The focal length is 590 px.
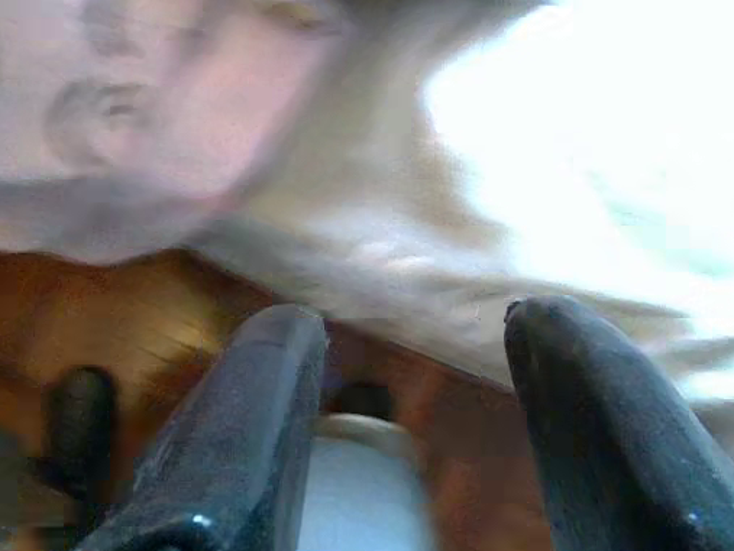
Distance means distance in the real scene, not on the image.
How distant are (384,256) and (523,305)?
176 millimetres

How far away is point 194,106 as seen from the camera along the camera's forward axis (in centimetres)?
23.2

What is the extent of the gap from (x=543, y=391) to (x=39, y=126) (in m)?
0.237

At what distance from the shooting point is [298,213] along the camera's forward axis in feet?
0.866

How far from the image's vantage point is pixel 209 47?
217 mm

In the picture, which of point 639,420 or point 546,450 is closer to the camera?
point 639,420

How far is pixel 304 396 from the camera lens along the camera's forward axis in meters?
0.073

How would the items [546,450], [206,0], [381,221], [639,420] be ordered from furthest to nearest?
1. [381,221]
2. [206,0]
3. [546,450]
4. [639,420]

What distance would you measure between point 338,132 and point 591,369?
7.25 inches

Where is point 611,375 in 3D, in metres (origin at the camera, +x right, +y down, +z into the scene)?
(0.030, 0.012, 0.069)

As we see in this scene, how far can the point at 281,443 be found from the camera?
6.2 cm

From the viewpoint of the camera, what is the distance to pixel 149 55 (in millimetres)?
220

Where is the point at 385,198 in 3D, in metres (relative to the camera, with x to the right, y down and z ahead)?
(0.008, -0.033, 0.252)

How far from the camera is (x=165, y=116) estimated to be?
0.236 meters

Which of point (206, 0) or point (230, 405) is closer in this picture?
point (230, 405)

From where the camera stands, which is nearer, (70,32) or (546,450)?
(546,450)

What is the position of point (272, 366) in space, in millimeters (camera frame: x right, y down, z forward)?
(-12, 11, 72)

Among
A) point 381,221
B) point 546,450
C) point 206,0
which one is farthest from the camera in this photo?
point 381,221

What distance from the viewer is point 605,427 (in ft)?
0.211

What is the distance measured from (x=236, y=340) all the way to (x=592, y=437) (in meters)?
0.048

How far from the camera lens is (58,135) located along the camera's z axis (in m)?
0.244

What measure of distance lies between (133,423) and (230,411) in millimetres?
711
